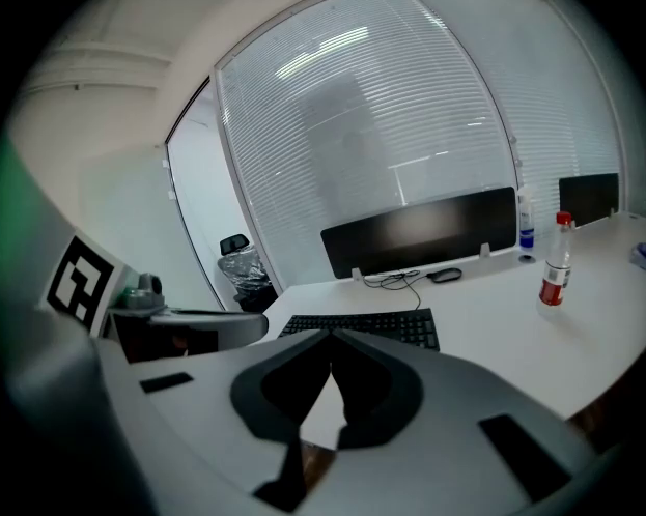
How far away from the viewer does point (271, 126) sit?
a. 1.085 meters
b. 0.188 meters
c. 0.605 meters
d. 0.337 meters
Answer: c
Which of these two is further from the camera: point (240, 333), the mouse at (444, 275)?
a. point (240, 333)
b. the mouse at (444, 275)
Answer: b
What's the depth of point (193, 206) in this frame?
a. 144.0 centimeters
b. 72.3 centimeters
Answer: a
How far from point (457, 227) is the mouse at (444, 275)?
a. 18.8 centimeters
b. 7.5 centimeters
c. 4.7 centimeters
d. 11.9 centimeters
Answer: a
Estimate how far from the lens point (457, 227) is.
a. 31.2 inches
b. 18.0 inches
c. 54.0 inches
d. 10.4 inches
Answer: b
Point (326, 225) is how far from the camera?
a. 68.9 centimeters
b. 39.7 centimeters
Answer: a
